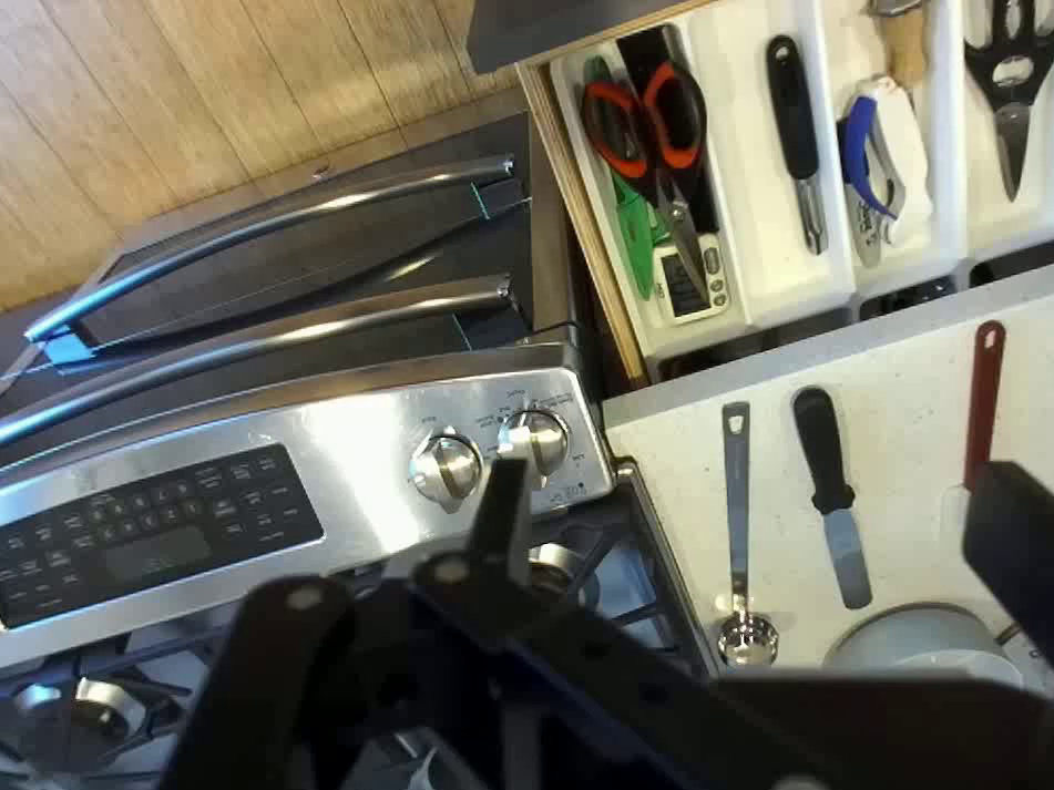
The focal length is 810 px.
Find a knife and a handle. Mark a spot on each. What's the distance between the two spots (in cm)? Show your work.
Knife: pixel (819, 433), depth ≈ 62.9 cm
Handle: pixel (493, 167), depth ≈ 97.1 cm
Offset in the image plane ≈ 42.3 cm
Depth offset = 97.1 - 62.9 = 34.2 cm
Straight-line distance = √(offset in the image plane² + depth offset²) = √(42.3² + 34.2²) = 54.4 cm
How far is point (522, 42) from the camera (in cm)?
53.0
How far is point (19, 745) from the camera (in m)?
0.775
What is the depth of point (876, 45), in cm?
59.0
